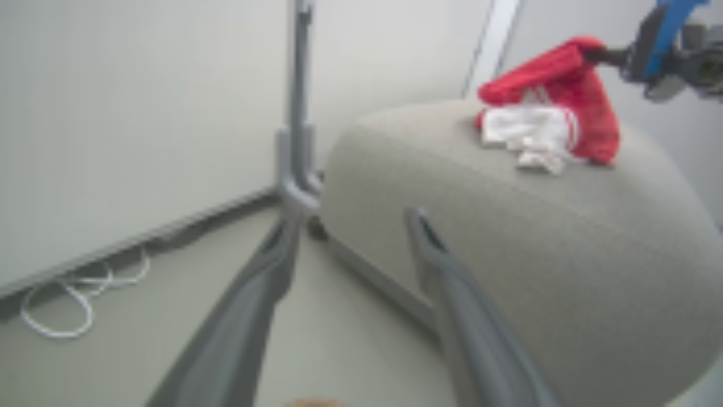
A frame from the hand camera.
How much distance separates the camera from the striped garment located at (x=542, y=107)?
Approximately 0.351m
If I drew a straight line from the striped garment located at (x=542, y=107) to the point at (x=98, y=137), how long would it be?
Approximately 0.640m
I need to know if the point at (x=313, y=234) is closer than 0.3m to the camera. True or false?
False
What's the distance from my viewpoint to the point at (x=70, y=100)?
Approximately 0.359m
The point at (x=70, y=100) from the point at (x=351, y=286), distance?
Approximately 0.551m
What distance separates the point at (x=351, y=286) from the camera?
Approximately 0.586m
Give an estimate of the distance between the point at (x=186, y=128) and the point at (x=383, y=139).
Approximately 0.366m
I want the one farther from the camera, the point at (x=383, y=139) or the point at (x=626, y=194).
The point at (x=383, y=139)
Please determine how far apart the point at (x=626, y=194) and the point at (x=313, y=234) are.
Approximately 0.583m
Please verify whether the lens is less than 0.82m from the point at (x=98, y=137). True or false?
True
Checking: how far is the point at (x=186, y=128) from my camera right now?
Approximately 0.500m
